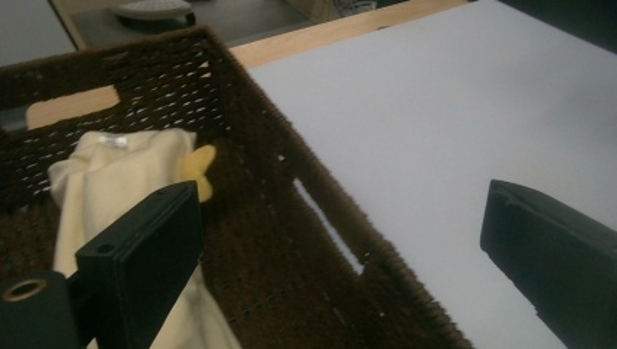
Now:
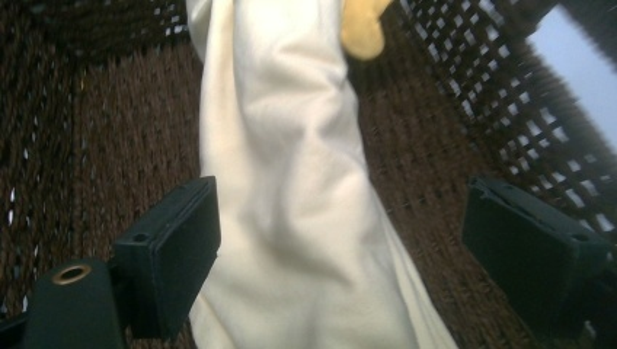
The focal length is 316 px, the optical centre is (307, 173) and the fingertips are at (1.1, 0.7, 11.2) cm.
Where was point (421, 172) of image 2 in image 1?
[256, 280]
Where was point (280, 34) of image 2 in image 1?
[117, 203]
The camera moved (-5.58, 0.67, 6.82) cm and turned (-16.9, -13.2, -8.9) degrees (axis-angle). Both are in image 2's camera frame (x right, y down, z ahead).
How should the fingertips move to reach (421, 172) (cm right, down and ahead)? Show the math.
Match in image 1: (256, 280)
Lens distortion: small
Without the rotation = (256, 280) rotated by (16.9, 13.2, 8.9) degrees = (322, 179)
Shift in x = 322 - 421 = -99 px
Pixels from centre = 322 - 307 = 15 px
Depth = (focal length * move right - pixels from centre * move ahead) / shift = (316 * (-5.58) - 15 * 6.82) / (-99) = (-1763.28 - 102.3) / (-99) = -1865.58 / (-99) = 18.8 cm
Right of the camera = (x - centre x) * depth / focal length = (421 - 307) * 18.8 / 316 = 6.8 cm
Down from the camera = (y - centre y) * depth / focal length = (172 - 173) * 18.8 / 316 = -0.1 cm
Offset = (right, down, depth) - fingertips = (6.8, -0.1, 18.8) - (1.1, 0.7, 11.2) = (5.7, -0.8, 7.6) cm
Would the fingertips close on that exact spot? no
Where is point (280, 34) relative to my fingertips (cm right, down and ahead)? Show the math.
Match in image 1: (117, 203)
Lens distortion: small
Without the rotation = (117, 203) rotated by (16.9, 13.2, 8.9) degrees = (207, 88)
Shift in x = 207 - 280 = -73 px
Pixels from centre = 207 - 307 = -100 px
Depth = (focal length * move right - pixels from centre * move ahead) / shift = (316 * (-5.58) - (-100) * 6.82) / (-73) = (-1763.28 - (-682)) / (-73) = -1081.28 / (-73) = 14.8 cm
Right of the camera = (x - centre x) * depth / focal length = (280 - 307) * 14.8 / 316 = -1.3 cm
Down from the camera = (y - centre y) * depth / focal length = (34 - 173) * 14.8 / 316 = -6.5 cm
Offset = (right, down, depth) - fingertips = (-1.3, -6.5, 14.8) - (1.1, 0.7, 11.2) = (-2.4, -7.2, 3.6) cm
Would the fingertips close on that exact spot? no
